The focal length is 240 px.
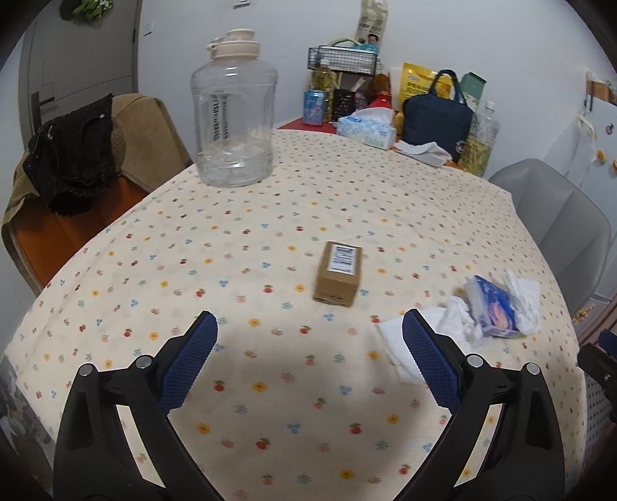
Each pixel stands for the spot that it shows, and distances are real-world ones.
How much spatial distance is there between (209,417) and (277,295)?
10.8cm

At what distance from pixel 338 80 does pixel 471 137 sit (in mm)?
510

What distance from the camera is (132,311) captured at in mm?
150

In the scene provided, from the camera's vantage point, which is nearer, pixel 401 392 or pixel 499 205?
pixel 401 392

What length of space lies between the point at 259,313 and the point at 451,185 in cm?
46.6

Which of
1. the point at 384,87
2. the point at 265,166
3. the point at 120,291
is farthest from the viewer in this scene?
the point at 384,87

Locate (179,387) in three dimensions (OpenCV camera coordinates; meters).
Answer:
(-0.047, 0.051, 0.066)

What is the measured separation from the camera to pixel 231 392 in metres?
0.122

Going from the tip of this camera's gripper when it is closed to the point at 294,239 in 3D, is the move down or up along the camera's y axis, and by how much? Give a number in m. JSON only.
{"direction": "up", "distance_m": 0.042}

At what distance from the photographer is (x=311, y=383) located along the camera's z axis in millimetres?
133

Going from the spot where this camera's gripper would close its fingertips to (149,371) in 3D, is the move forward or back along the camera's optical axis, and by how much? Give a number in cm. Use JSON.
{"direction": "back", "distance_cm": 7.3}

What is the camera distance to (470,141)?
49.4cm

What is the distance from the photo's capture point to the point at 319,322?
16.9cm

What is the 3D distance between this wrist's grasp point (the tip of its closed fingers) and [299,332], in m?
0.041

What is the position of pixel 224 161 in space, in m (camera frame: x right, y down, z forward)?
(-0.113, -0.115, 0.291)

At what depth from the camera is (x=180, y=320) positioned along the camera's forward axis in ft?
0.510

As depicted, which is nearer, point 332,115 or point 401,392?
point 401,392

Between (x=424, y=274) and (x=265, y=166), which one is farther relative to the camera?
(x=265, y=166)

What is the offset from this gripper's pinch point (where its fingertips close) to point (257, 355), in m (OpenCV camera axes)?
(-0.034, 0.038, 0.014)

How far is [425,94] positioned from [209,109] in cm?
61.7

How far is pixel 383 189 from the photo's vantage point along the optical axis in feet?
1.152

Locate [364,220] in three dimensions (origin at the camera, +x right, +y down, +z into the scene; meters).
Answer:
(0.068, -0.031, 0.277)

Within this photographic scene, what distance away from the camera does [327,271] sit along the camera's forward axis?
0.564ft

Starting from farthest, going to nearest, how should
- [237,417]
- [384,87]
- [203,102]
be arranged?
[384,87] → [203,102] → [237,417]

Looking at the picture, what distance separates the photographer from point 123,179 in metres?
0.400

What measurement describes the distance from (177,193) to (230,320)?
0.221 m

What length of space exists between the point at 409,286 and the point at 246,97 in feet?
0.926
